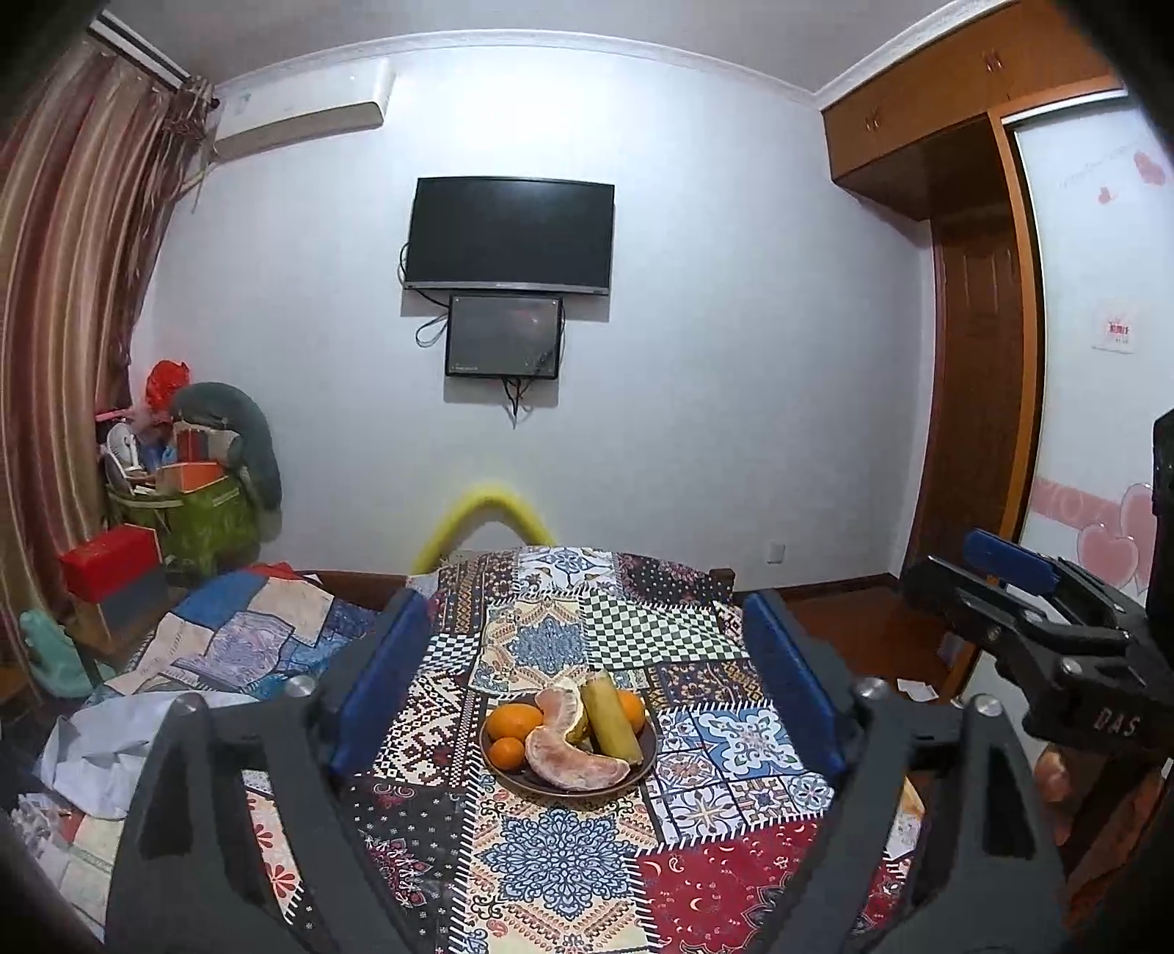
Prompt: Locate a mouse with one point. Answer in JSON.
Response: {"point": null}

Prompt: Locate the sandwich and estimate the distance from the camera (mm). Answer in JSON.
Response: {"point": null, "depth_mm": null}

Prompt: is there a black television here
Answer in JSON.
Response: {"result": true}

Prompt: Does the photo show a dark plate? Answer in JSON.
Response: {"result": true}

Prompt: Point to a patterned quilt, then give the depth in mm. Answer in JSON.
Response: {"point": [243, 632], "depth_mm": 729}

